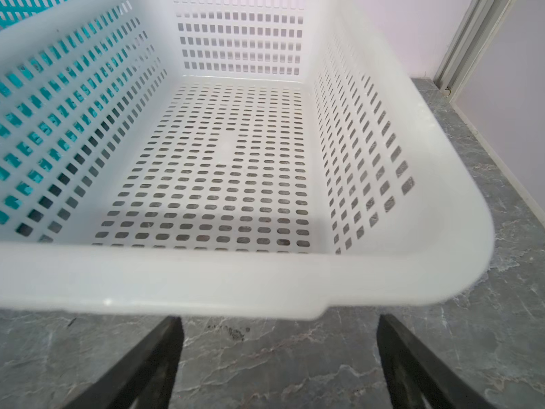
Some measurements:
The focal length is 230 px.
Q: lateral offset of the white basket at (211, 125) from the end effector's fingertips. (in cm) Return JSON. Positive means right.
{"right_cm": -7.7}
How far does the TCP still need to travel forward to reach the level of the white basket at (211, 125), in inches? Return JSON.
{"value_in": 8.5}
